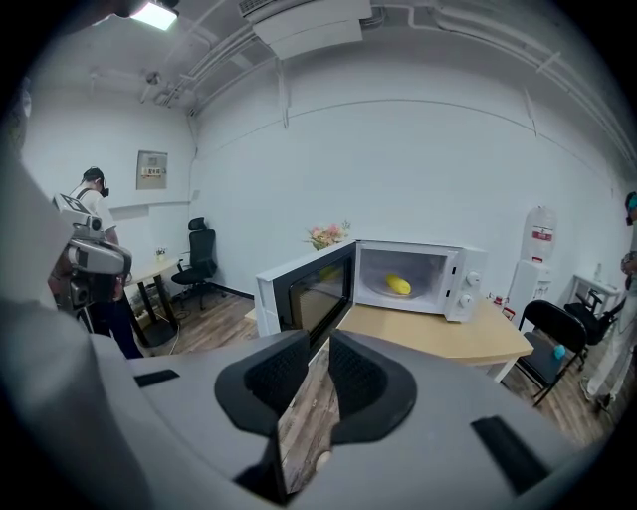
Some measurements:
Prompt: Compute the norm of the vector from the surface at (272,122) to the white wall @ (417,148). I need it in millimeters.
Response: Close to 1447 mm.

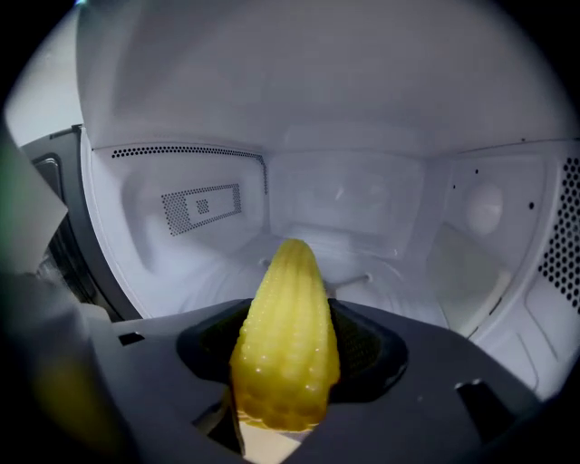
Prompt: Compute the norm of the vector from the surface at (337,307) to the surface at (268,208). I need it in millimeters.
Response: Close to 241 mm.

